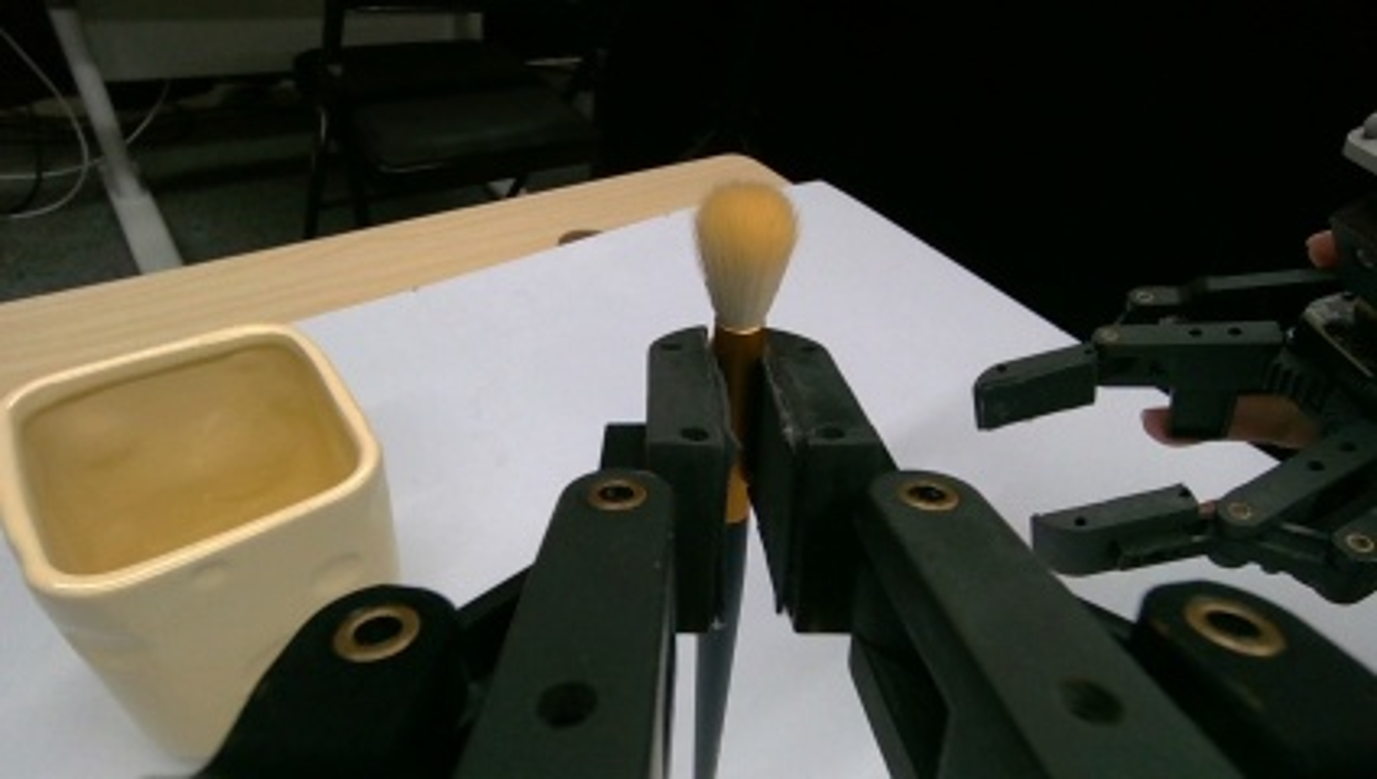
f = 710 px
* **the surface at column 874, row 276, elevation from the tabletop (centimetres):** 0.0
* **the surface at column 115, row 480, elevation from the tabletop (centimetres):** 6.7
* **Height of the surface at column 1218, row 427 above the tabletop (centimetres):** 14.2
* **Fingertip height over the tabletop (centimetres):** 19.4
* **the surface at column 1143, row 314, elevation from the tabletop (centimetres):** 16.2
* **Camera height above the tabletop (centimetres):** 27.4
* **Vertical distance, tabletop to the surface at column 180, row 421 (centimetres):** 8.2
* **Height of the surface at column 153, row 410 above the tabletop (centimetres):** 9.0
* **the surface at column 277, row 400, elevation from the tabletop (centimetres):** 8.0
